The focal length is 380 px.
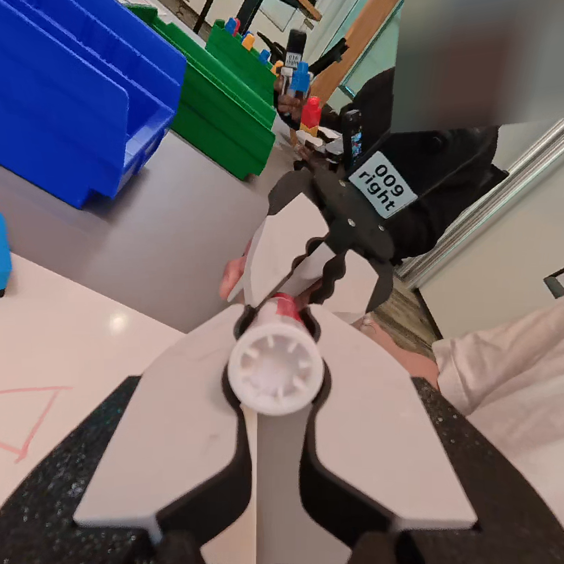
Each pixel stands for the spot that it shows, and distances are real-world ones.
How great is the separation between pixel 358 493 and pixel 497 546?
2.2cm

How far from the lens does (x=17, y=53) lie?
247mm

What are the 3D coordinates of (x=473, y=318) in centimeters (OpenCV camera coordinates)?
(165.2, 35.6, 323.0)

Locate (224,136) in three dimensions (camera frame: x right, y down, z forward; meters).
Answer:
(-0.098, -0.238, 0.697)

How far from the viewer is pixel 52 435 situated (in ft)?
0.552

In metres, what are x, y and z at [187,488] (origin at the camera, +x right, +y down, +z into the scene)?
(-0.017, 0.037, 0.061)

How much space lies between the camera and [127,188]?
38.0 centimetres

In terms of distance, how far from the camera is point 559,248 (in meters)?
2.965

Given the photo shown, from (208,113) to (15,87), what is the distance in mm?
447

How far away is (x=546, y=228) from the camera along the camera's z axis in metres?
3.170

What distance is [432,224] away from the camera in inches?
37.07

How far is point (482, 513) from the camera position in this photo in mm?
58

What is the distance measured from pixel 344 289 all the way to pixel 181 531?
0.489 feet

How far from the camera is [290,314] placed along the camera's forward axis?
10.5 centimetres

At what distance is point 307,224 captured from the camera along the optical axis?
0.211 m
